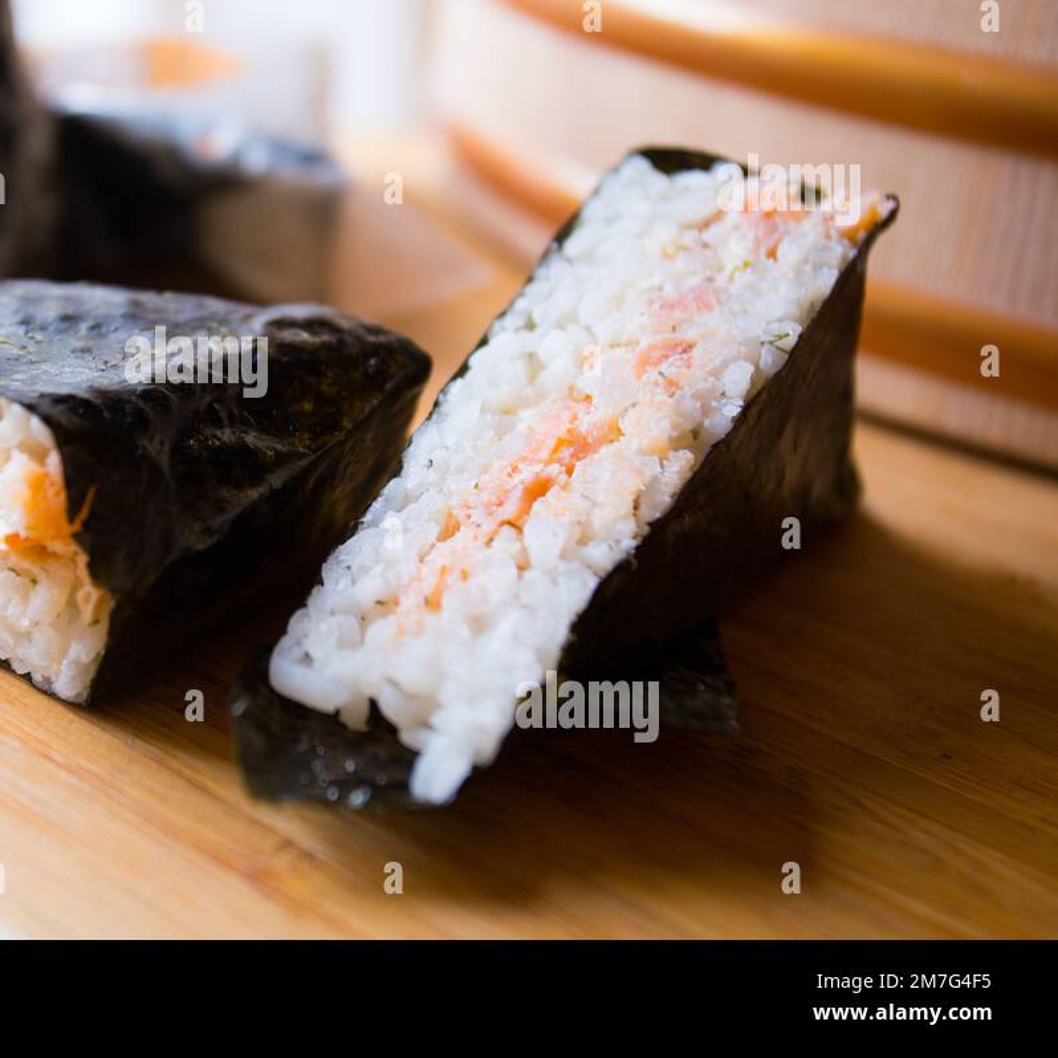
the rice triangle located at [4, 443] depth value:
10.4 inches
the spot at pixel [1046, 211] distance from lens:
12.5 inches
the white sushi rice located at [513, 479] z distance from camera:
10.5 inches
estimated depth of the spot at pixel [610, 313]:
11.3 inches
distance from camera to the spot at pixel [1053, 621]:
11.7 inches
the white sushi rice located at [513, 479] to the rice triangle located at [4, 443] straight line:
2.1 inches
